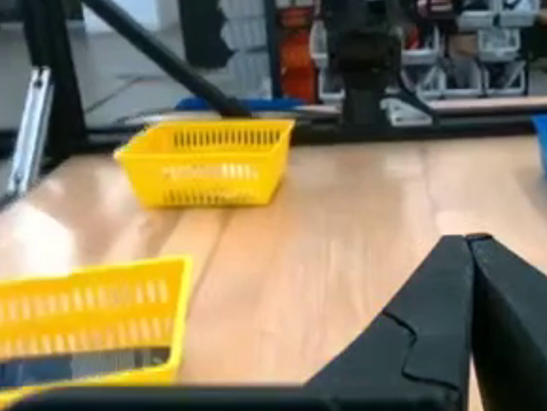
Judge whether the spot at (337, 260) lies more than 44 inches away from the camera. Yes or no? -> No.
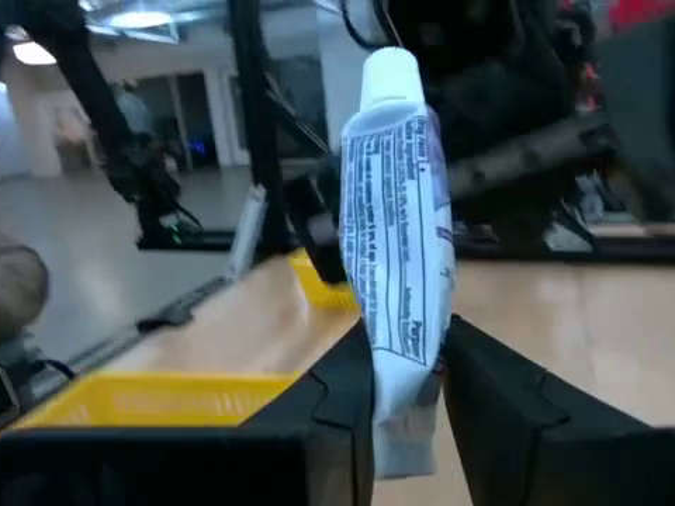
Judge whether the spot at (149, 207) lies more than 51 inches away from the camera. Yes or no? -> No.
